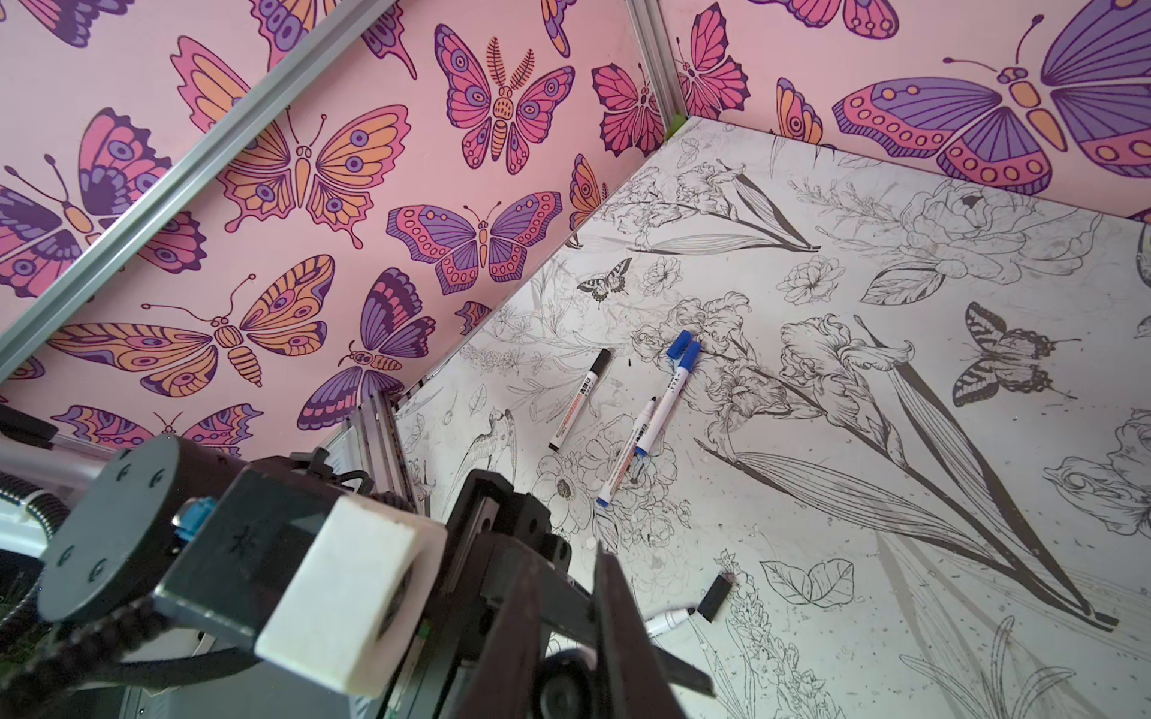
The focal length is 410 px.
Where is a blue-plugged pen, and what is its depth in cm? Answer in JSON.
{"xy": [689, 358], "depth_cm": 46.0}
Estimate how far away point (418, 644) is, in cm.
14.0
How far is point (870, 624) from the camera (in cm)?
29.5
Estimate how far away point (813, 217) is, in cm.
48.2
